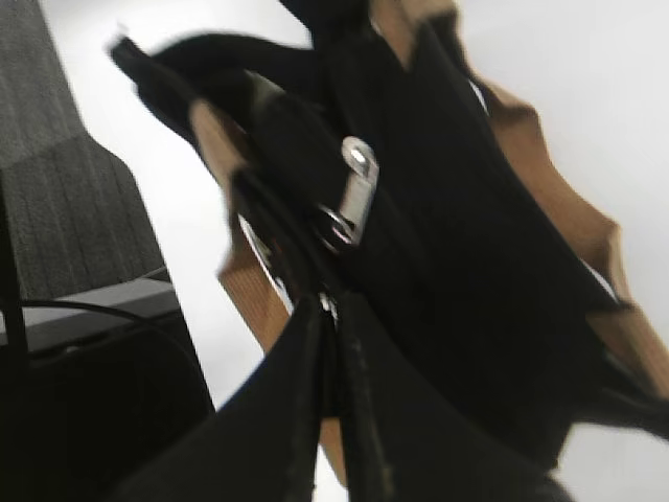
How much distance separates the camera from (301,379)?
8.3 centimetres

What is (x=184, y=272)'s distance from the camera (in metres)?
0.38

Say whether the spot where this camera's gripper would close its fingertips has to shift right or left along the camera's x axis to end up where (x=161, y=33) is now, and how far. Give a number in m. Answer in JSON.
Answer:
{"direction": "left", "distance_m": 0.140}

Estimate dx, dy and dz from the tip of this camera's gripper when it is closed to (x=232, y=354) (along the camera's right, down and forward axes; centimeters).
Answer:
(-7.3, 6.1, 24.5)

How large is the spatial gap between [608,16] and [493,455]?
377 millimetres

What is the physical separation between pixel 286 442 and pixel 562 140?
33.4 centimetres

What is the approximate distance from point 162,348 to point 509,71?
0.58 meters

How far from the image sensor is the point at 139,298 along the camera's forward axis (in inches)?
33.80

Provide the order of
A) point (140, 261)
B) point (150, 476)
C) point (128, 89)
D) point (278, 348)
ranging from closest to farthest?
point (150, 476)
point (278, 348)
point (128, 89)
point (140, 261)

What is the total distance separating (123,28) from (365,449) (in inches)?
17.42

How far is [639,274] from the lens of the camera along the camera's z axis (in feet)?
1.06

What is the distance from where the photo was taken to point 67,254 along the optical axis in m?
1.18

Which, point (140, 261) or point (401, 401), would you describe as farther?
point (140, 261)

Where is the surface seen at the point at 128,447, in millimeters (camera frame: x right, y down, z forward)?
(-239, 246, 593)

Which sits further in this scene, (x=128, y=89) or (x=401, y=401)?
(x=128, y=89)

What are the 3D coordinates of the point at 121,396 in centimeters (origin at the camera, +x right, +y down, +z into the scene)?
(-26.0, 19.9, 62.4)

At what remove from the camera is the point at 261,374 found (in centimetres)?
8.5

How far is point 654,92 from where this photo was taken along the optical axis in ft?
1.12

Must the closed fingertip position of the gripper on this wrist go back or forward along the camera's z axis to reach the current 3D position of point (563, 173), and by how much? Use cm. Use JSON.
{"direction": "forward", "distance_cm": 22.2}

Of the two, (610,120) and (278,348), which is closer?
(278,348)

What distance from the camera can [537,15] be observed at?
36.2 centimetres

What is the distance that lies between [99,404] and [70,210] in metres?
0.73

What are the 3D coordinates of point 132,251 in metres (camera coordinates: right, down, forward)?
(-0.460, 0.044, 1.158)

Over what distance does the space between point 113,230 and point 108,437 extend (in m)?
0.69

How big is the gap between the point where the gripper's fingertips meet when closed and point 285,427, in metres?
0.05

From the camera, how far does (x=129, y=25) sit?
1.388 ft

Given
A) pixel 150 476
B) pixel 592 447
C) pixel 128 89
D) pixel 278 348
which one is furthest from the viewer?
pixel 128 89
